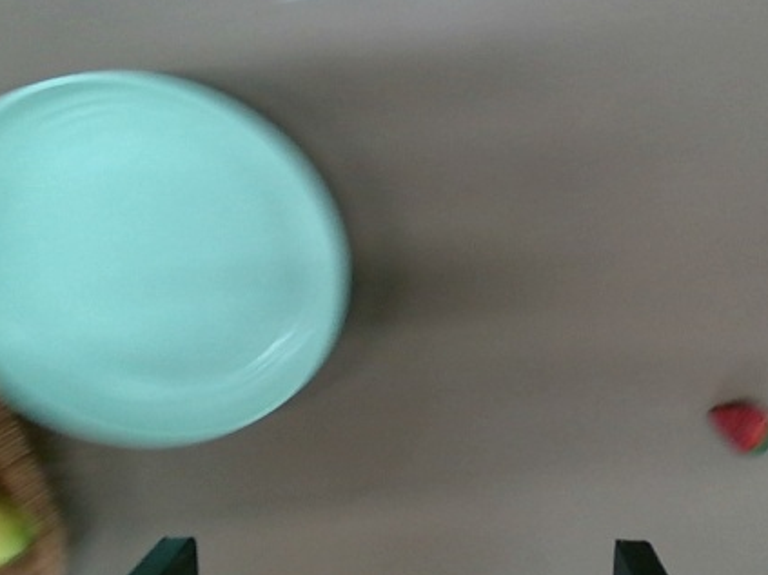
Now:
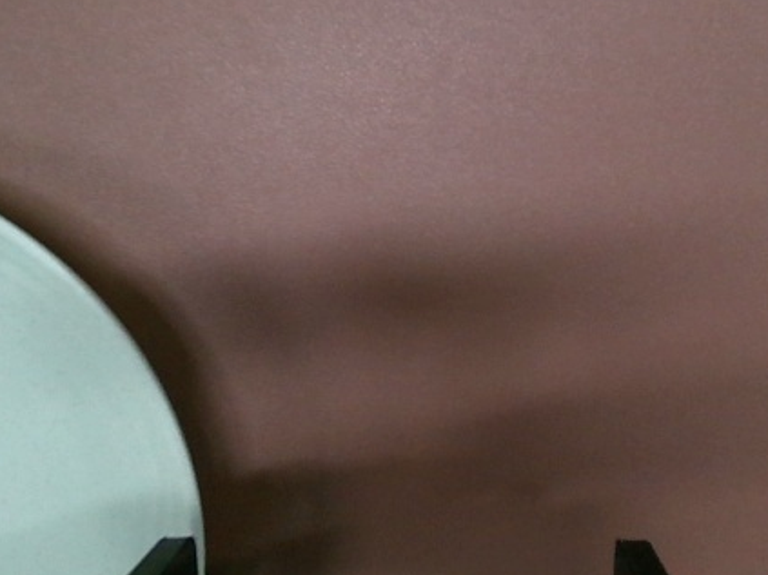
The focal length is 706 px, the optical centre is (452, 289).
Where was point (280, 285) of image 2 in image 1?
[379, 171]
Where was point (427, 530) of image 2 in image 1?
[437, 303]
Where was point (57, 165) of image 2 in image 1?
[271, 96]
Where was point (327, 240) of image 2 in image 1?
[407, 151]
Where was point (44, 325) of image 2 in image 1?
[260, 180]
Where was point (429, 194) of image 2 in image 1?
[463, 133]
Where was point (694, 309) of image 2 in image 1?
[590, 208]
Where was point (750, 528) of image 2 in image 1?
[601, 322]
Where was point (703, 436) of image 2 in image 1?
[585, 273]
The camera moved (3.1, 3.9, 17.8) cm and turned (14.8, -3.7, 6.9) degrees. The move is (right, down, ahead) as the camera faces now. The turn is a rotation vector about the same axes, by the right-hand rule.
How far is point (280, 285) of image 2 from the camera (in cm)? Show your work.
In image 1: (379, 171)
Lens distortion: small
Without the rotation = (379, 171) rotated by (-14.8, 3.7, -6.9) degrees = (423, 361)
Parallax in x = 423 - 280 = 143 px
Pixels from centre = 423 - 452 = -29 px
Depth = (focal length · move right - pixels from centre · move ahead) / parallax = (706 · 3.1 - (-29) · 17.8) / 143 = (2188.6 - (-516.2)) / 143 = 2704.8 / 143 = 18.9 cm
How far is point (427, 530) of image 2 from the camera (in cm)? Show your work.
In image 1: (437, 303)
Lens distortion: small
Without the rotation = (437, 303) rotated by (-14.8, 3.7, -6.9) degrees = (496, 489)
Parallax in x = 496 - 427 = 69 px
Pixels from centre = 496 - 452 = 44 px
Depth = (focal length · move right - pixels from centre · move ahead) / parallax = (706 · 3.1 - 44 · 17.8) / 69 = (2188.6 - 783.2) / 69 = 1405.4 / 69 = 20.4 cm
